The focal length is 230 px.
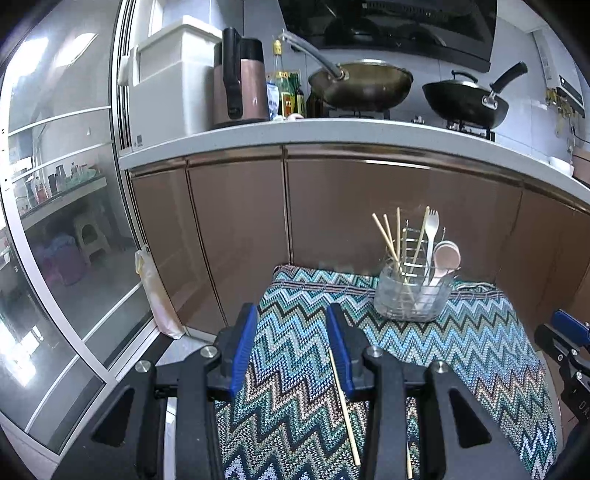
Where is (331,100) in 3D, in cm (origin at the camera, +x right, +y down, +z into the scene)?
(11.7, -43.8, 55.9)

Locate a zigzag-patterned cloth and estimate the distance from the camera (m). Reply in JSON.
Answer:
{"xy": [461, 351], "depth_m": 0.284}

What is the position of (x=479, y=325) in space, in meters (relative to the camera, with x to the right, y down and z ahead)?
(0.376, 0.153, 0.319)

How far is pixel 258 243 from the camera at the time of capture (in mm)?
551

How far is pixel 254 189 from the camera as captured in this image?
0.482 m

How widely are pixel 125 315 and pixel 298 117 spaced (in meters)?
1.059

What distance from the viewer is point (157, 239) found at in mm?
649

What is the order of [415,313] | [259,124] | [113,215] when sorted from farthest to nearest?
[113,215], [259,124], [415,313]

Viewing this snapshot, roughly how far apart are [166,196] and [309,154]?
41.2 centimetres

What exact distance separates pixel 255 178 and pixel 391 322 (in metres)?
0.399

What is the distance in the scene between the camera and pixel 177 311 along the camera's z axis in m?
0.828

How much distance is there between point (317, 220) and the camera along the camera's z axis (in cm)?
48.1

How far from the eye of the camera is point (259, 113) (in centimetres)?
47.1

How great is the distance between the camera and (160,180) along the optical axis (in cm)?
53.5

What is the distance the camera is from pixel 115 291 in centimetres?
76.7

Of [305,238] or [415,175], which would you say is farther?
[305,238]

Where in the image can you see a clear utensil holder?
(413, 297)

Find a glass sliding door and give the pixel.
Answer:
[55,222]

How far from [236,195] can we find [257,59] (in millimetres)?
366

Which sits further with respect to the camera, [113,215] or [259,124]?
[113,215]
